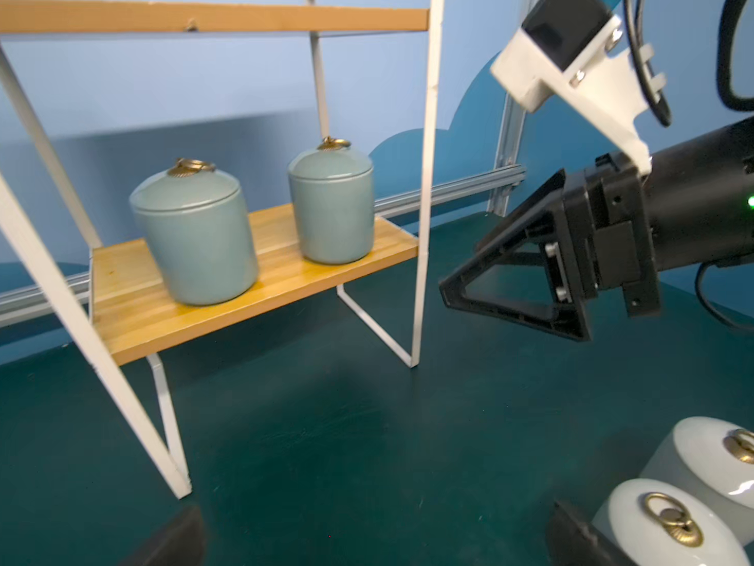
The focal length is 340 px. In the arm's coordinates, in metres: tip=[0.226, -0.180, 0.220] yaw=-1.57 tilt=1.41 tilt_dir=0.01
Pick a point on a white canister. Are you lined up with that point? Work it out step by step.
White canister: at (711, 457)
Going straight down, the gripper lands: below the picture
Error right in the picture ≈ 0.242 m
Error up in the picture ≈ 0.098 m
Picture right, in the arm's axes = (cos(yaw), sin(yaw)) = (cos(-1.57), sin(-1.57)) = (0.001, -1.000)
Picture up, in the arm's axes = (-sin(yaw), cos(yaw)) = (1.000, 0.001)
Move = error right × picture right + error up × picture up = 0.242 × (0.001, -1.000) + 0.098 × (1.000, 0.001) = (0.098, -0.242) m
New position = tip + move = (0.226, -0.180) + (0.098, -0.242) = (0.324, -0.422) m
Distance to move = √(0.098² + (-0.242)²) = 0.261 m
Lined up (within 0.02 m)? 0.261 ≥ 0.02, so no
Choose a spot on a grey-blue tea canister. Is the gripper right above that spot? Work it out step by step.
Grey-blue tea canister: at (190, 206)
Going straight down, the gripper lands: below the picture
Error right in the picture ≈ -0.122 m
Error up in the picture ≈ 0.175 m
Picture right, in the arm's axes = (cos(yaw), sin(yaw)) = (cos(-1.57), sin(-1.57)) = (0.001, -1.000)
Picture up, in the arm's axes = (-sin(yaw), cos(yaw)) = (1.000, 0.001)
Move = error right × picture right + error up × picture up = -0.122 × (0.001, -1.000) + 0.175 × (1.000, 0.001) = (0.175, 0.122) m
New position = tip + move = (0.226, -0.180) + (0.175, 0.122) = (0.401, -0.058) m
Distance to move = √(0.175² + 0.122²) = 0.213 m
Lined up (within 0.02 m)? 0.213 ≥ 0.02, so no
